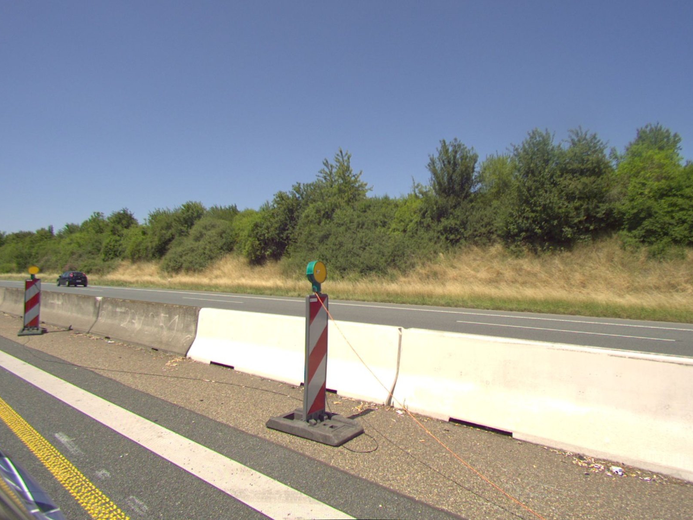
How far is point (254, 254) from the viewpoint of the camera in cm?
4266

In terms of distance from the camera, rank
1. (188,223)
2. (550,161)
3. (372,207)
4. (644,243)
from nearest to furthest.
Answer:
1. (644,243)
2. (550,161)
3. (372,207)
4. (188,223)

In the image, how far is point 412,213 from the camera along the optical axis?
33372mm

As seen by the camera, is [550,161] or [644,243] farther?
[550,161]

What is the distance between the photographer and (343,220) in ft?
119

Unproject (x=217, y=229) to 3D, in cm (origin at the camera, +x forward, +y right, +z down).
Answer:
(5006, -1480, -343)

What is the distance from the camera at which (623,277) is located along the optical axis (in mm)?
21698

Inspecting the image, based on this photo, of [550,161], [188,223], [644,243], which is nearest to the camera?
[644,243]

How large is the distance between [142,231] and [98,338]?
193 feet

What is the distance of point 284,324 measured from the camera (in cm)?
1269

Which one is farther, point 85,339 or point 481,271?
point 481,271

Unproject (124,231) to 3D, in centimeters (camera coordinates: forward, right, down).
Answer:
(6842, -3465, -436)

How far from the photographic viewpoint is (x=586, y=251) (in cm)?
2486

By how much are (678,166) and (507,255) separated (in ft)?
34.0

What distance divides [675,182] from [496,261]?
33.6 feet

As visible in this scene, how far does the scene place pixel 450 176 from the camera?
31999 mm

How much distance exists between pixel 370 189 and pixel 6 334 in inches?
1342

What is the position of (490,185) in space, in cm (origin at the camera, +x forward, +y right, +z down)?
(3329, 1125, -566)

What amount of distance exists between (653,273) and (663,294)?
1780mm

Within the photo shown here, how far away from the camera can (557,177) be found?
2649cm

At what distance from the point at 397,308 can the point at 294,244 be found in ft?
59.7

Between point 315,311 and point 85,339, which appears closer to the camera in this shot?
point 85,339

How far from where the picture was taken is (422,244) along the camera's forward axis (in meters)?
30.8
